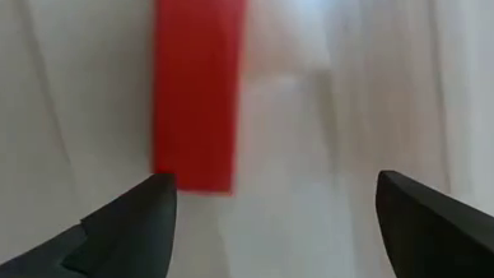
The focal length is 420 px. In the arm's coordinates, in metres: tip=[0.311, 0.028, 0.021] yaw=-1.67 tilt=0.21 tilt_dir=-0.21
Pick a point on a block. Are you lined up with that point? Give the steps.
Block: at (200, 54)
Where the gripper would land: (265, 165)
Offset right in the image ≈ -0.019 m
Offset up in the image ≈ 0.035 m
Image right, in the arm's axes = (cos(yaw), sin(yaw)) = (cos(-1.67), sin(-1.67)) = (-0.099, -0.995)
Image up, in the arm's axes = (-sin(yaw), cos(yaw)) = (0.995, -0.099)
Move = offset right * image right + offset up * image up = -0.019 * (-0.099, -0.995) + 0.035 * (0.995, -0.099) = (0.037, 0.015) m
Target = tip + move = (0.311, 0.028) + (0.037, 0.015) = (0.348, 0.043) m
Distance to move = sqrt(0.037^2 + 0.015^2) = 0.040 m
Lined up (within 0.02 m)? 0.040 >= 0.02, so no
